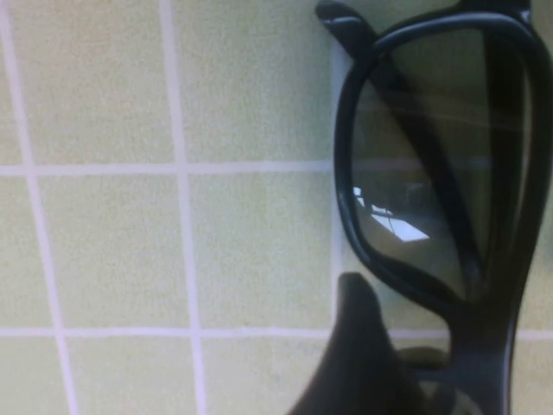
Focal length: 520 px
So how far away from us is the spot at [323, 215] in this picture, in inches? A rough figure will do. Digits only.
6

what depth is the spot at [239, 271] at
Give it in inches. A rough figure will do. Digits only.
6

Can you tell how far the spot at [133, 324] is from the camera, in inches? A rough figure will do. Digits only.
6

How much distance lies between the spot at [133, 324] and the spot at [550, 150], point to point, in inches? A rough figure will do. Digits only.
5

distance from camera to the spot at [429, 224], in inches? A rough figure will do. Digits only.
6

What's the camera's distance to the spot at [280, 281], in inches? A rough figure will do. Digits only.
6

